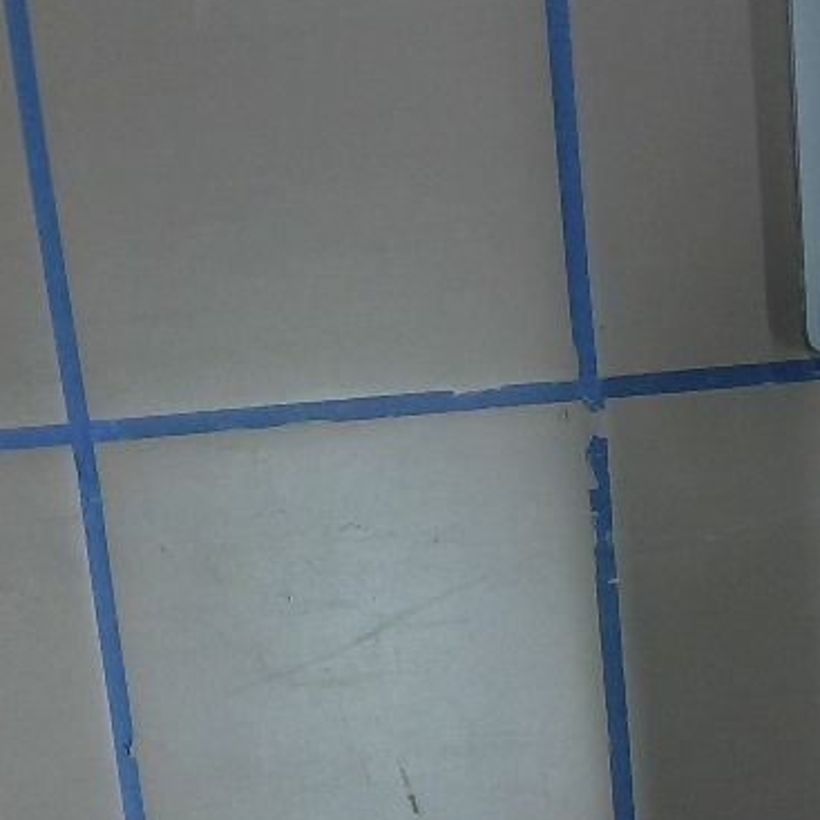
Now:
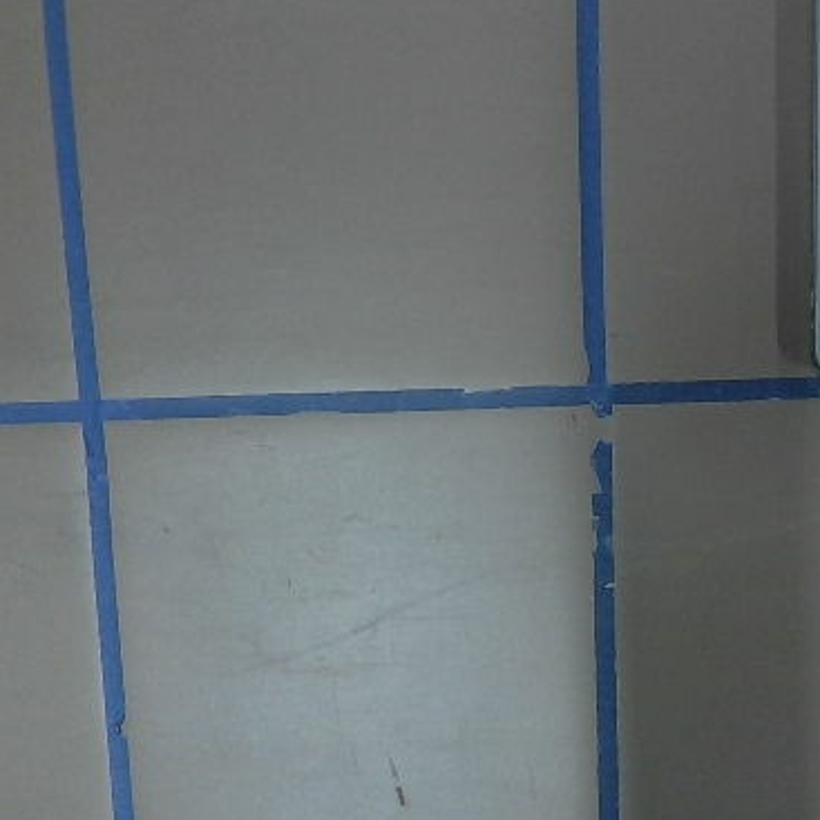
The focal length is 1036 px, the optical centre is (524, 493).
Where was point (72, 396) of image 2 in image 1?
[61, 419]
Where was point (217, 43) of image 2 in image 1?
[186, 56]
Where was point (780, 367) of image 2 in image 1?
[773, 351]
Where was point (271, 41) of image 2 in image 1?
[240, 50]
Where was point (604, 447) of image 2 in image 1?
[599, 442]
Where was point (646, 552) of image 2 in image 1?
[648, 546]
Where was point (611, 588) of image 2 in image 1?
[613, 584]
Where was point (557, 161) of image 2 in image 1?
[535, 155]
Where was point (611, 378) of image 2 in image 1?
[602, 372]
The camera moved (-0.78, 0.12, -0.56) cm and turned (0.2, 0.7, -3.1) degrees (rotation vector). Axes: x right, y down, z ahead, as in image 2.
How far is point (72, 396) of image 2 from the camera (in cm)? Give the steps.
Match in image 1: (61, 419)
Lens distortion: small
With the camera's turn undone = (61, 419) rotated by (-0.2, -0.7, 3.1) degrees = (50, 397)
Shift in x = 50 - 72 = -22 px
Pixels from centre = 50 - 524 = -474 px
Depth = (focal length * move right - pixels from centre * move ahead) / shift = (1036 * (-0.78) - (-474) * (-0.56)) / (-22) = (-808.08 - 265.44) / (-22) = -1073.52 / (-22) = 48.8 cm
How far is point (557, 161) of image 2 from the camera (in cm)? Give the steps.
Match in image 1: (535, 155)
Lens distortion: small
With the camera's turn undone = (535, 155) rotated by (-0.2, -0.7, 3.1) degrees = (540, 160)
Shift in x = 540 - 557 = -17 px
Pixels from centre = 540 - 524 = 16 px
Depth = (focal length * move right - pixels from centre * move ahead) / shift = (1036 * (-0.78) - 16 * (-0.56)) / (-17) = (-808.08 - (-8.96)) / (-17) = -799.12 / (-17) = 47.0 cm
